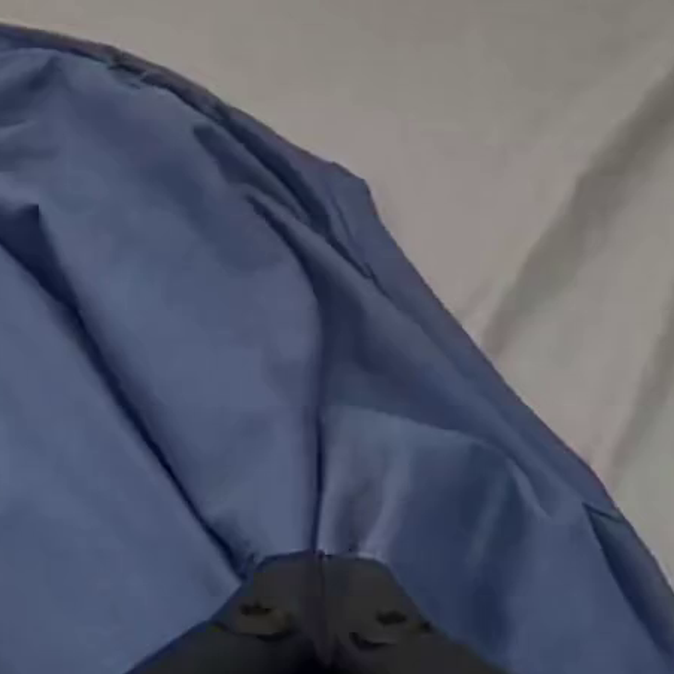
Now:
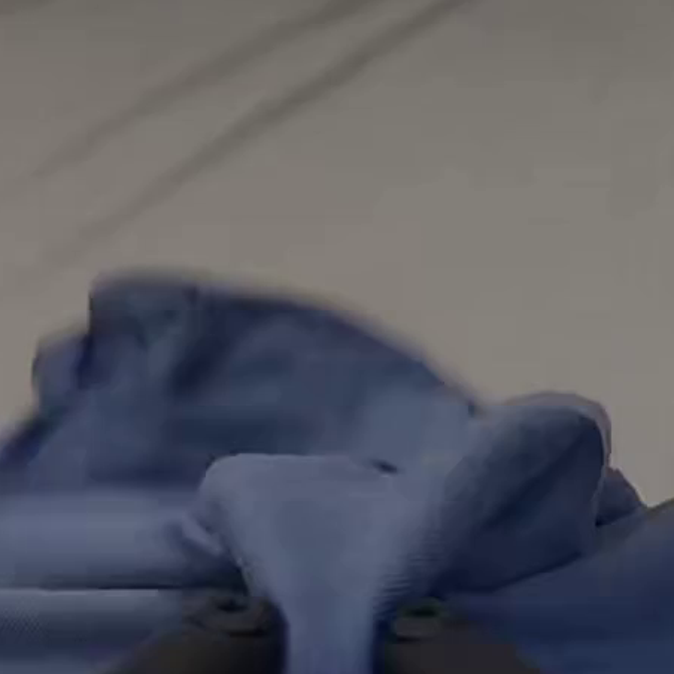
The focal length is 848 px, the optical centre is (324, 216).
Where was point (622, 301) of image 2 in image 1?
[472, 73]
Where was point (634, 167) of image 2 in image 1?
out of view
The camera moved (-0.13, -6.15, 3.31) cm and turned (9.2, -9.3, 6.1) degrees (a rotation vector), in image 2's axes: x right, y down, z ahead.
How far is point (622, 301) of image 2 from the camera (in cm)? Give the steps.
In image 1: (472, 73)
Lens distortion: too large to triangulate
Depth by eye ≈ 41.6 cm
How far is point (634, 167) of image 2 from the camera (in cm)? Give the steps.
In image 1: out of view, so can't triangulate
Depth by eye ≈ 51.1 cm
